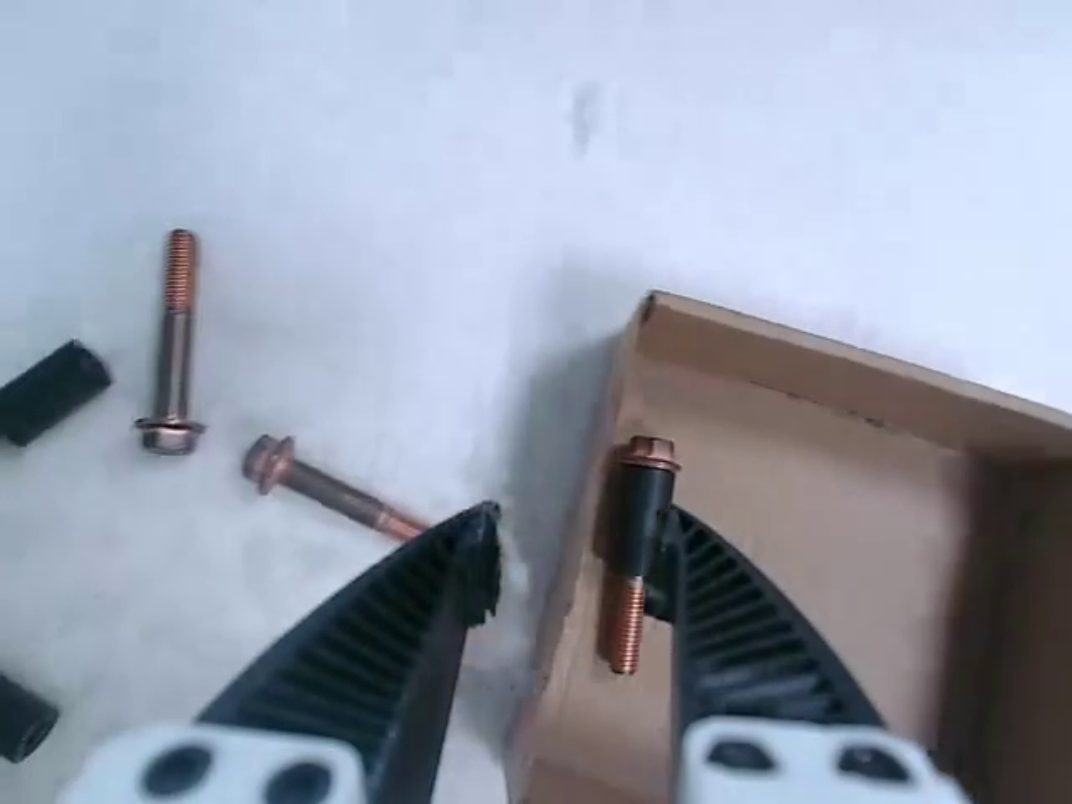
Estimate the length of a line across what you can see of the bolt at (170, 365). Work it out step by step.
Physical size ≈ 7.0 cm
Endpoints: (170, 235), (170, 454)
Size in pixels = 454 - 235 = 219 px
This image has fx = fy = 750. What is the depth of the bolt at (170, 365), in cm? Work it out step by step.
Depth = focal length * physical size / size in pixels = 750 * 7.0 / 219 = 24.0 cm
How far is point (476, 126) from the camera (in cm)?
25.9
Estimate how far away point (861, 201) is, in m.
0.267
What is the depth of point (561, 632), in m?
0.199
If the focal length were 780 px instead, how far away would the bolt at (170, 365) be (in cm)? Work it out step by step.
Depth = focal length * physical size / size in pixels = 780 * 7.0 / 219 = 24.9 cm
